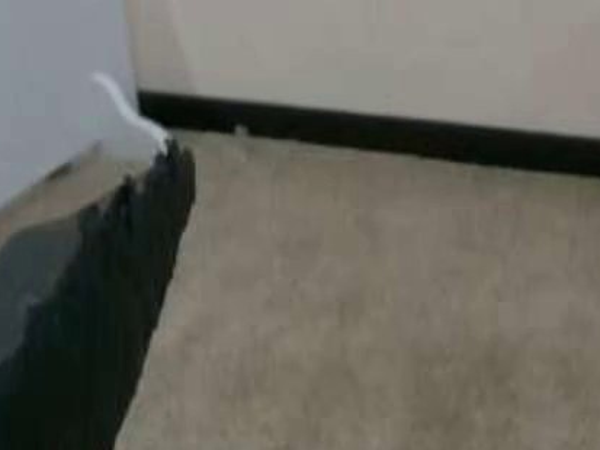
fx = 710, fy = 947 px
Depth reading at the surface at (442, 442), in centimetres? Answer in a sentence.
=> The surface at (442, 442) lies at roughly 66.4 centimeters from the camera.
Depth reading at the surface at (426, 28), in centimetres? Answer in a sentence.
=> The surface at (426, 28) lies at roughly 107.9 centimeters from the camera.
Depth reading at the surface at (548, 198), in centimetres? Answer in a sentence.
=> The surface at (548, 198) lies at roughly 99.7 centimeters from the camera.
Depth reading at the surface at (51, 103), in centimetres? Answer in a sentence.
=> The surface at (51, 103) lies at roughly 115.3 centimeters from the camera.
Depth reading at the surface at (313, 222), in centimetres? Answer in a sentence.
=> The surface at (313, 222) lies at roughly 101.2 centimeters from the camera.
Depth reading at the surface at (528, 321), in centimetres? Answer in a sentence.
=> The surface at (528, 321) lies at roughly 78.6 centimeters from the camera.
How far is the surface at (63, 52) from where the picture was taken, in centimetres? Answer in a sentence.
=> In camera coordinates, the surface at (63, 52) has a depth of 116.1 centimeters.
